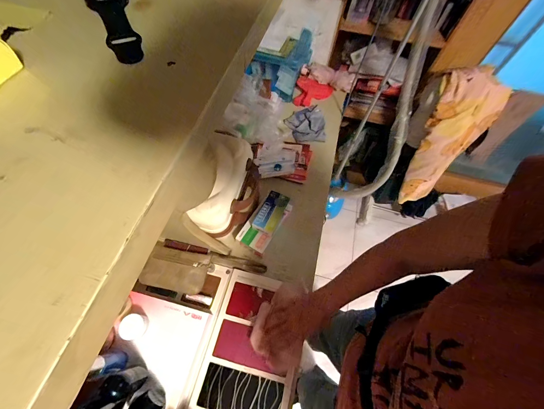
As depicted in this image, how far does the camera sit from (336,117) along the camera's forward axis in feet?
3.41

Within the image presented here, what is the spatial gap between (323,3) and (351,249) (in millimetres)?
1379

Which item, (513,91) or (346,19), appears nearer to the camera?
(513,91)

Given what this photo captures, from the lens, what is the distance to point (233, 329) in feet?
1.97

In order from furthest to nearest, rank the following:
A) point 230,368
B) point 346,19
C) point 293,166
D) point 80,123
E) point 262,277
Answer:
1. point 346,19
2. point 293,166
3. point 262,277
4. point 230,368
5. point 80,123

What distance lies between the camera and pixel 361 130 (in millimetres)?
1474

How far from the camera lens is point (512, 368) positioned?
7.42 inches

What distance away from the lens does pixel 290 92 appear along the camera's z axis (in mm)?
1040

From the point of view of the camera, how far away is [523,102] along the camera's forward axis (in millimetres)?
899

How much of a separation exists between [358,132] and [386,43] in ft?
1.64

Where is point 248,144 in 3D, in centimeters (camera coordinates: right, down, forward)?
(-7.0, -18.3, 72.5)

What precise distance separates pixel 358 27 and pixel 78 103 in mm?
1285

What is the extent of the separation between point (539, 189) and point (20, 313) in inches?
15.61

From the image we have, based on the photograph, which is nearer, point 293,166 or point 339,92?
point 293,166

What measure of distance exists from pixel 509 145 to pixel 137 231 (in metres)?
1.79

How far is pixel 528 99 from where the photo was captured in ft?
2.95

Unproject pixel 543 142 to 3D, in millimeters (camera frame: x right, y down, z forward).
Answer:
(1398, -321, 1233)

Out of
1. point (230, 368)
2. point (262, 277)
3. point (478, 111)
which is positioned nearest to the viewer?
point (230, 368)

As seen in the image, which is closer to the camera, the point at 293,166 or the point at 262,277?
the point at 262,277

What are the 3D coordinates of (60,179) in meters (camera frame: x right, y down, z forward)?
(-0.129, -0.015, 0.146)

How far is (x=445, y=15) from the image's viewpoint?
35.01 inches

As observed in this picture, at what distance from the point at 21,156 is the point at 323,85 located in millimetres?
1179

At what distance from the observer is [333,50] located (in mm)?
1138
